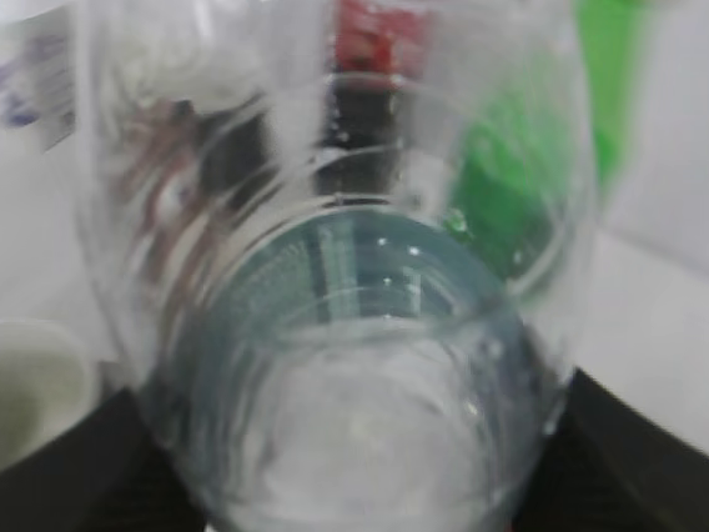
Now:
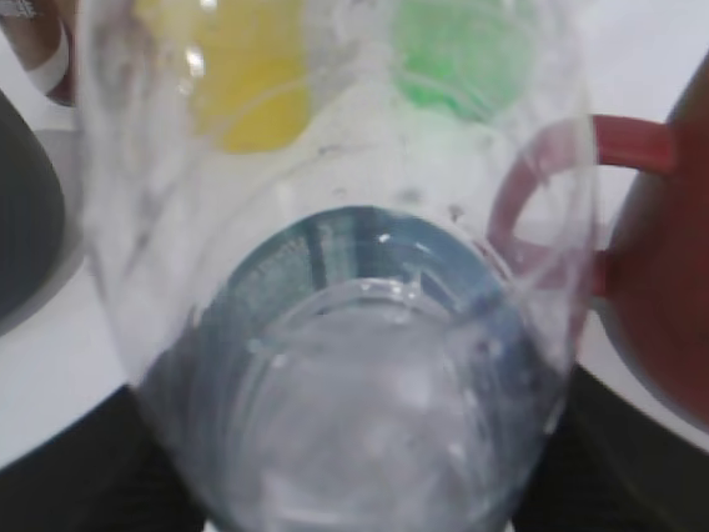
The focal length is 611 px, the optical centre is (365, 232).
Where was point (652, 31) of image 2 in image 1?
[581, 326]
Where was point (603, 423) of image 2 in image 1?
on the gripper
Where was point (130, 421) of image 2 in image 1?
on the gripper
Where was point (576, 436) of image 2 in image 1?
on the gripper
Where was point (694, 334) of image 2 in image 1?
out of view
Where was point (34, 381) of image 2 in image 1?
out of view
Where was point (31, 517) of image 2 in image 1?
on the gripper
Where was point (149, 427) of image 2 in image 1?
on the gripper
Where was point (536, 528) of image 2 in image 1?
on the gripper
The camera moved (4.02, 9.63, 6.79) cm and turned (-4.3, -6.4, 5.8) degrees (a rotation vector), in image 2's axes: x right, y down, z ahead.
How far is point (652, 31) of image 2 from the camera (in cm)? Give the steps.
Match in image 1: (581, 326)
Lens distortion: small
Corrected for the turn = (581, 326) rotated by (4.3, 6.4, -5.8) degrees = (666, 256)
Parallax in y = 256 - 31 = 225 px
Pixels from centre = 256 - 232 = 24 px
Depth = (focal length * move down - pixels from centre * move ahead) / parallax = (611 * 9.63 - 24 * 6.79) / 225 = (5883.93 - 162.96) / 225 = 5720.97 / 225 = 25.4 cm
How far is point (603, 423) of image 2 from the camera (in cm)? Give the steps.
Match in image 1: it moves with the camera, so can't triangulate
Estimated depth: about 8.0 cm
